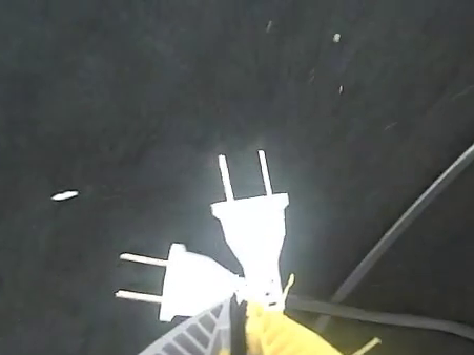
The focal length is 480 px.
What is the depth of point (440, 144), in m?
0.151
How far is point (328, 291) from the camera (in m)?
0.157
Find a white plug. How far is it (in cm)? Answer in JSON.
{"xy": [251, 221], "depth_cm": 14.8}
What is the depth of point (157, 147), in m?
0.139
